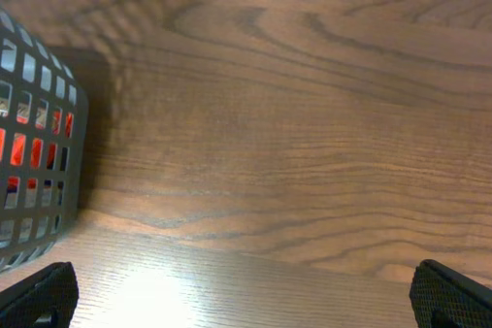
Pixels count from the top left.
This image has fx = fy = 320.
(1) How far to go forward till I'm level with the basket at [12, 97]?
Solution: approx. 17.4 cm
(2) The basket relative to the end effector axis, up/down, as seen from the wrist camera?
Solution: up: 2.4 cm
(3) Horizontally speaking, is the basket right of the tool tip? Answer yes or no.
Solution: no
